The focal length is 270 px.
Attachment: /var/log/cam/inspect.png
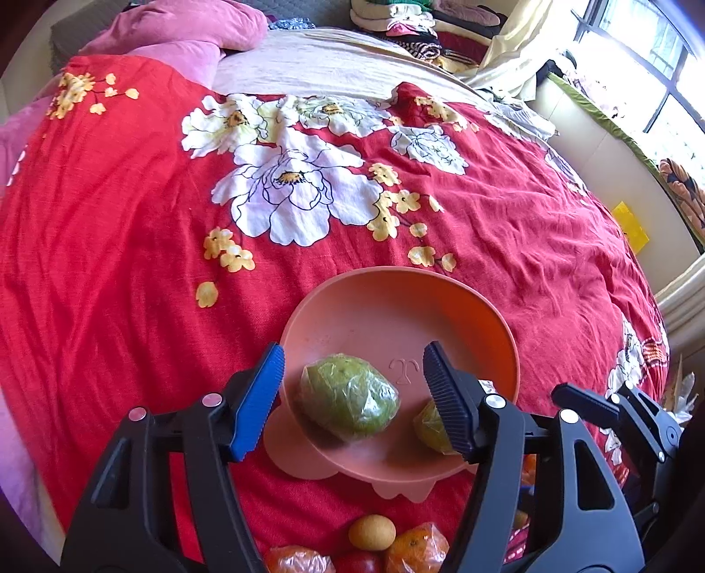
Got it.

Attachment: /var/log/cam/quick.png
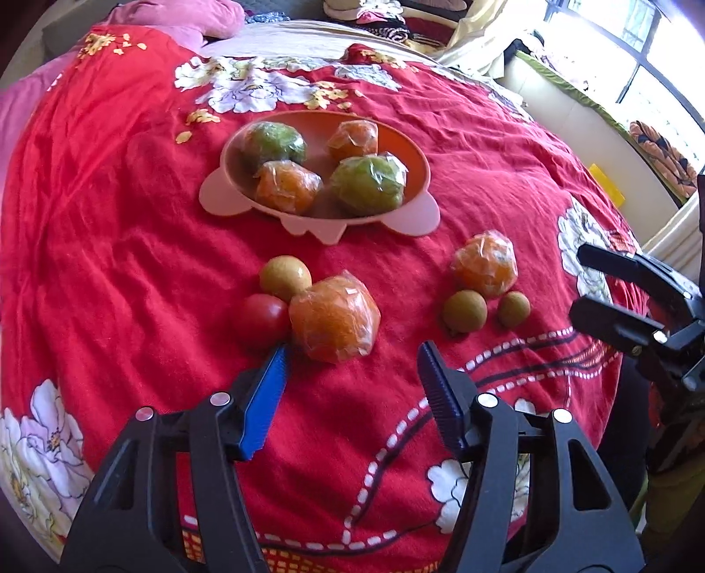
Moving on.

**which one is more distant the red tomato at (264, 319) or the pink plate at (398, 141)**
pink plate

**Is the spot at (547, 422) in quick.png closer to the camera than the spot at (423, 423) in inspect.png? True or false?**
True.

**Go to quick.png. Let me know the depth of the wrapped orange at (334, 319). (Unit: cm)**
11.0

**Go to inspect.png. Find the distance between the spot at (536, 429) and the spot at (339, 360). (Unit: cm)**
10.1

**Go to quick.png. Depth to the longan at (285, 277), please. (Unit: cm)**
13.2

